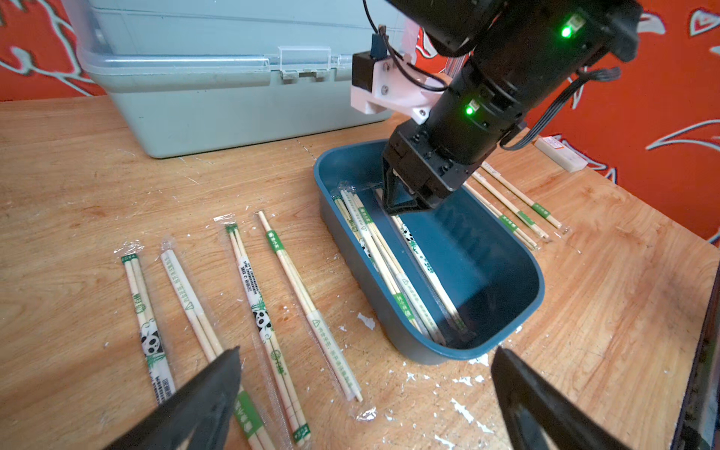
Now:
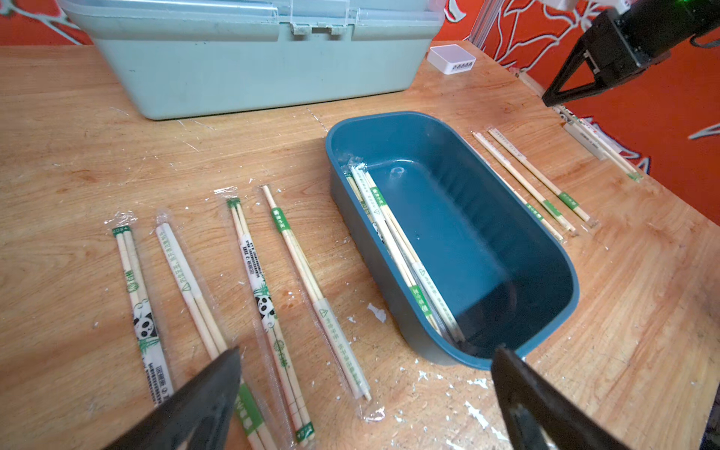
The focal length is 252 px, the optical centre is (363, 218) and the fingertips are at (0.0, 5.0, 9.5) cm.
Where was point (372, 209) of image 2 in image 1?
[359, 226]
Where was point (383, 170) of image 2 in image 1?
[369, 191]
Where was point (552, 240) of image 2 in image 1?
[519, 244]
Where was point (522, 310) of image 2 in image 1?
[499, 311]
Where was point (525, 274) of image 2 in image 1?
[500, 278]
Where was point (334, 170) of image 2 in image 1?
[322, 194]
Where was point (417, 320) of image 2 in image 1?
[402, 324]
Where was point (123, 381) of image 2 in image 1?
[132, 395]
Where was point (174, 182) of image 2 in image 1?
[176, 213]
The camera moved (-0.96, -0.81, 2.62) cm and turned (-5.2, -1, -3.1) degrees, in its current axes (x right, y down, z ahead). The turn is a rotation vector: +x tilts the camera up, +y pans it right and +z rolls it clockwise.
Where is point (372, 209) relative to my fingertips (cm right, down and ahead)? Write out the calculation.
Match in image 1: (359, 226)
Lens distortion: small
Corrected for the turn = (359, 226) rotated by (5.2, 1, 3.1) degrees = (364, 203)
Parallax in x = 364 - 372 = -8 px, too small to triangulate
Depth ≈ 27.3 cm
Right of the camera = (x - centre x) · depth / focal length = (372 - 363) · 27.3 / 252 = 1.0 cm
Down from the camera = (y - centre y) · depth / focal length = (209 - 218) · 27.3 / 252 = -1.0 cm
Offset = (right, down, depth) - fingertips = (1.0, -1.0, 27.3) - (0.0, 5.0, 9.5) = (1.0, -6.0, 17.8) cm
Between the fingers? no
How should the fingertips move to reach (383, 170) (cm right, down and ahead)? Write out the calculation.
Match in image 1: (369, 191)
Lens distortion: small
Corrected for the turn = (369, 191) rotated by (5.2, 1, 3.1) degrees = (376, 168)
Parallax in x = 376 - 383 = -7 px, too small to triangulate
Depth ≈ 32.3 cm
Right of the camera ≈ 2.5 cm
Down from the camera ≈ -5.7 cm
Offset = (right, down, depth) - fingertips = (2.5, -5.7, 32.3) - (0.0, 5.0, 9.5) = (2.5, -10.7, 22.8) cm
Between the fingers? no
